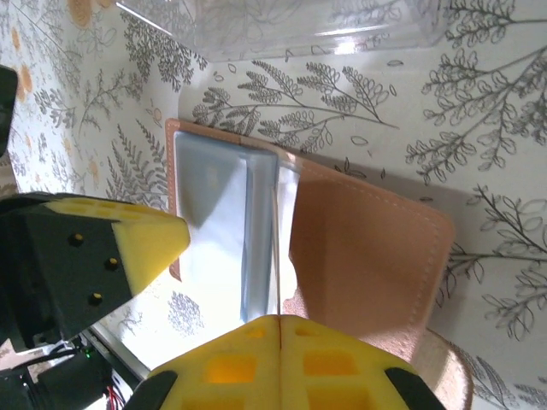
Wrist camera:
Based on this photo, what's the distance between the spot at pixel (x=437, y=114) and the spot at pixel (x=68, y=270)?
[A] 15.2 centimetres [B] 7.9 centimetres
A

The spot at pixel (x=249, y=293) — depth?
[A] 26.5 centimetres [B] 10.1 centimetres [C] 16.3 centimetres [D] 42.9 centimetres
C

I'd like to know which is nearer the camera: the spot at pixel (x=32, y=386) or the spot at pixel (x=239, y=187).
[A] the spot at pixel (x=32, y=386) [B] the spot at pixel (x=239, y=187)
B

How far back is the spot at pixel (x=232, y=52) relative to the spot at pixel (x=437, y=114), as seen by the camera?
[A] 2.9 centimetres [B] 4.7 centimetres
B

